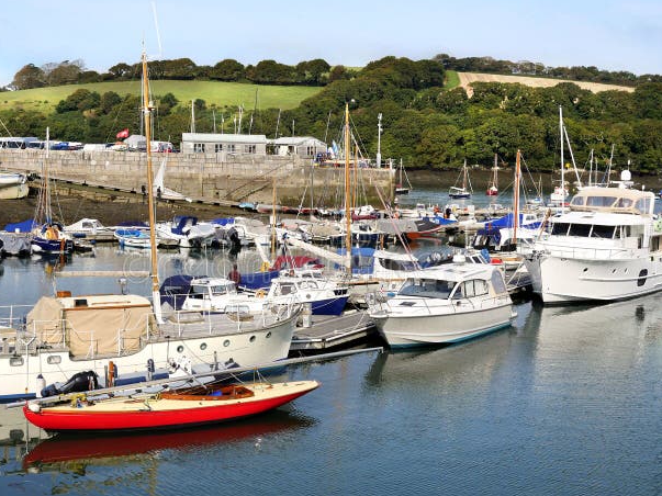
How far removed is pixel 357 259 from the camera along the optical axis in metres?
52.8

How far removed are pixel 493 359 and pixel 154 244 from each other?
1522 centimetres

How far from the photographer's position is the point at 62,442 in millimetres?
27176

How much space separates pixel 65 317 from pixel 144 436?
4855 millimetres

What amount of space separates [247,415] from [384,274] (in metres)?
20.7

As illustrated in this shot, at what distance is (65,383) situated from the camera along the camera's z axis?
2808 cm

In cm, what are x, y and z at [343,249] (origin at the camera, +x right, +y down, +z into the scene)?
(73, 10, 5569)

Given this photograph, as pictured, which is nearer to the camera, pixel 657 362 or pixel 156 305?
pixel 156 305

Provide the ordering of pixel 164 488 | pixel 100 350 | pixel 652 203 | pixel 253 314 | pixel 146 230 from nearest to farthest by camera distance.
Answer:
pixel 164 488 → pixel 100 350 → pixel 253 314 → pixel 652 203 → pixel 146 230

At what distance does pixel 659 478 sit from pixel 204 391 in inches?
539

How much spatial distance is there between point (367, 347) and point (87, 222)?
4310 centimetres

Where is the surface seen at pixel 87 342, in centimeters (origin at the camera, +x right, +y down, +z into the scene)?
(-793, 309, 2953)

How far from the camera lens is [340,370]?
36.1 meters

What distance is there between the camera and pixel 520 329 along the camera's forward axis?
44.7 m

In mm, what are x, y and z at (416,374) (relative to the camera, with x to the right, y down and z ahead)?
(3337, 4952, 35981)

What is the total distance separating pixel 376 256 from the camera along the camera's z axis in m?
51.7

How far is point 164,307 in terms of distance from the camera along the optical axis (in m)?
38.1

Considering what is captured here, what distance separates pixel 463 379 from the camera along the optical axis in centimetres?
3575

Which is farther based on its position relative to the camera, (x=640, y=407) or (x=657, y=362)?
(x=657, y=362)

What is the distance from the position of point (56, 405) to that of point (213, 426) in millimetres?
4826

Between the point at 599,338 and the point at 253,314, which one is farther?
the point at 599,338

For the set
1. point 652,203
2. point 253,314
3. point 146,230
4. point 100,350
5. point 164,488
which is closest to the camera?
point 164,488

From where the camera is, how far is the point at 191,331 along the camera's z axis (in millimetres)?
31703
